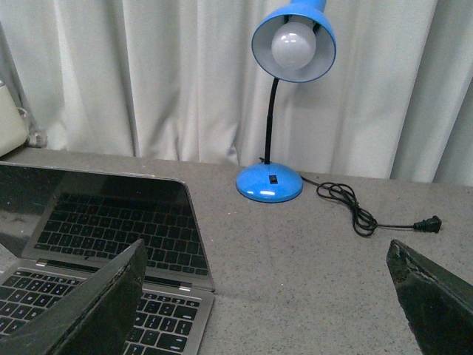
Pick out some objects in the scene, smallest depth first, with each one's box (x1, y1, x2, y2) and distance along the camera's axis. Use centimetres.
blue desk lamp: [236, 0, 336, 203]; 38.2 cm
white curtain: [0, 0, 473, 186]; 66.5 cm
white plastic object: [0, 79, 28, 156]; 76.2 cm

